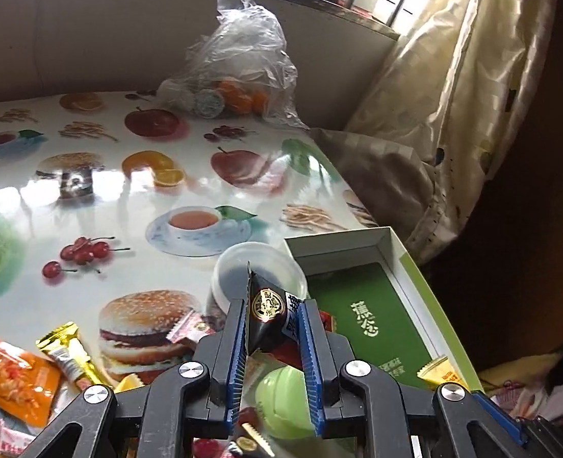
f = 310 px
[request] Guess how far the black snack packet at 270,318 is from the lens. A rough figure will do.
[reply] 11 centimeters
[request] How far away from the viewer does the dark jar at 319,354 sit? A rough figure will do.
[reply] Dark jar not visible
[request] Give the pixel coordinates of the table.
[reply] 33,193
